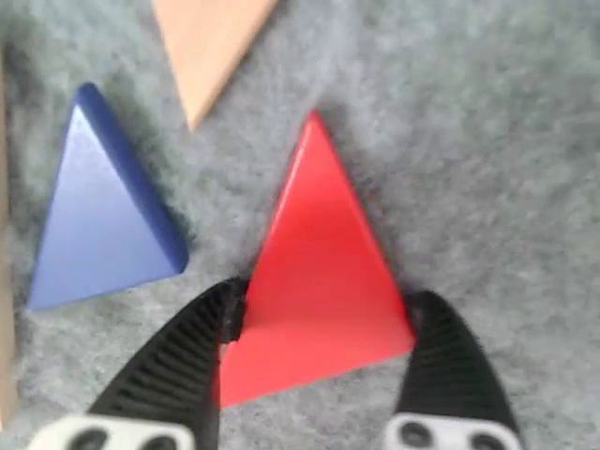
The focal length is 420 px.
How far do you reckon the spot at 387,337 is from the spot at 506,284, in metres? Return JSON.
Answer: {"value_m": 0.034}
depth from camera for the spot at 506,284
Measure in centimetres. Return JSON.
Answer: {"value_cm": 11.2}
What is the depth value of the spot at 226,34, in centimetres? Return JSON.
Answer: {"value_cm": 7.9}
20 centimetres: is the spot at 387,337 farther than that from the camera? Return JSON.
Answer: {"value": false}
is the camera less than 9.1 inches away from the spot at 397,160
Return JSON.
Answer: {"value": true}
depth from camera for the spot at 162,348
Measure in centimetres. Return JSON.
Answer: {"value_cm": 9.1}
